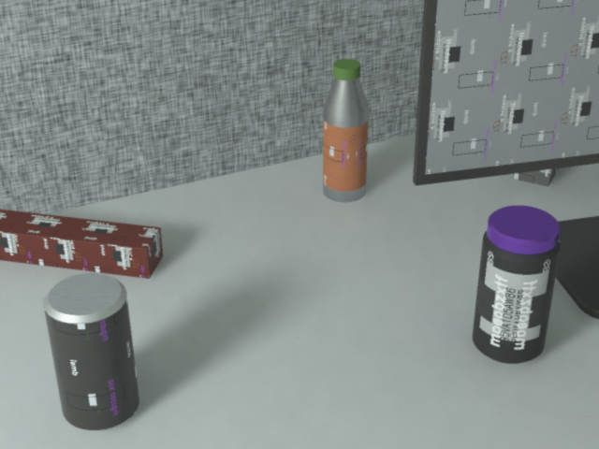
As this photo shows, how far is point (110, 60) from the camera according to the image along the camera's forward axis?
1352 mm

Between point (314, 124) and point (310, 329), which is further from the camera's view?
point (314, 124)

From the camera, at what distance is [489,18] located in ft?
2.791

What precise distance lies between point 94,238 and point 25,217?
0.299 feet

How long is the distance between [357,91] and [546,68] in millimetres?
258

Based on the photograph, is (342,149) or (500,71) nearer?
(500,71)

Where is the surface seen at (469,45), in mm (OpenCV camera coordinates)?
(147, -155, 860)

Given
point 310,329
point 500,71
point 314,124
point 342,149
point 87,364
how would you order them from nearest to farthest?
point 87,364, point 500,71, point 310,329, point 342,149, point 314,124

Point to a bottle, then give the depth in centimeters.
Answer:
[345, 135], 110.8 centimeters

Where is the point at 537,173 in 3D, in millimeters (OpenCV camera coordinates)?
(283, -61, 1180)

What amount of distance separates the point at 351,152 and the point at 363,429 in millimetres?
381

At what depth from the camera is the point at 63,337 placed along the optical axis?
0.782 metres

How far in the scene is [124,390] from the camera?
2.705 ft

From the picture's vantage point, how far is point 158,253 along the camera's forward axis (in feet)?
3.425

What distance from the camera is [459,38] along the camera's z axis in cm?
85.4

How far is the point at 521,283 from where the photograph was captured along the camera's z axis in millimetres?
854

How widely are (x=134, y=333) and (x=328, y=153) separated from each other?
0.322 metres

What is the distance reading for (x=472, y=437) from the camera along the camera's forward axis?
32.62 inches
